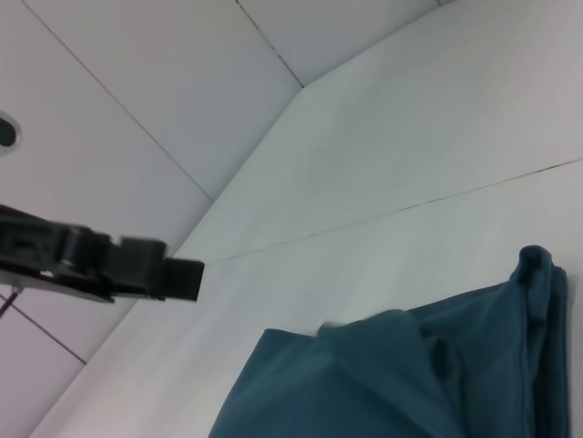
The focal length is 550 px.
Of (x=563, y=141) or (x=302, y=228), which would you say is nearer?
(x=563, y=141)

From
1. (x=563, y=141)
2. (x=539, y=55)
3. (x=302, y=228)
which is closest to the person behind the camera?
(x=563, y=141)

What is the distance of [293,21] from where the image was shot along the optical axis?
3.813 feet

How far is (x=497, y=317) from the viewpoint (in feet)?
1.165

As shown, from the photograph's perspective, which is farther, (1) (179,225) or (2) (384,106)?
(1) (179,225)

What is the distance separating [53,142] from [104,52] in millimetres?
195

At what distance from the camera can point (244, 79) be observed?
1.186 m

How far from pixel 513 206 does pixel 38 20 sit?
0.826 m

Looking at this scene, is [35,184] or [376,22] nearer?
[35,184]

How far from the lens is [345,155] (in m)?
0.790

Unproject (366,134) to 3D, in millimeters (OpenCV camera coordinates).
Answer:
(101, -125, 795)

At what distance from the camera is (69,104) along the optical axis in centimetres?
93.8

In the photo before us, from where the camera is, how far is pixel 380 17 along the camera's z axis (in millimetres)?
1072

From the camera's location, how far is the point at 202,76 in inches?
44.03

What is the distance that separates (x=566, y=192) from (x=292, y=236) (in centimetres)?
35.5

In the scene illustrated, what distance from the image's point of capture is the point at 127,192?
3.220ft

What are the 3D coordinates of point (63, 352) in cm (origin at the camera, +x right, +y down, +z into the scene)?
(-36.7, 20.6, 87.6)

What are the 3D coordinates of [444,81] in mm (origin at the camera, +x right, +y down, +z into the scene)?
(198, -188, 745)

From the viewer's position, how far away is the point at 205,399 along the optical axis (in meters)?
0.552

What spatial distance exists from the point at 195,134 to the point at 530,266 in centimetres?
83.5

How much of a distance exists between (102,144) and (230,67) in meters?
0.340

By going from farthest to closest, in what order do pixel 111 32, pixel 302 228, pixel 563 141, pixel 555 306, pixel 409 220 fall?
pixel 111 32, pixel 302 228, pixel 409 220, pixel 563 141, pixel 555 306

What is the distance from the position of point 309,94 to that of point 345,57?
114 millimetres
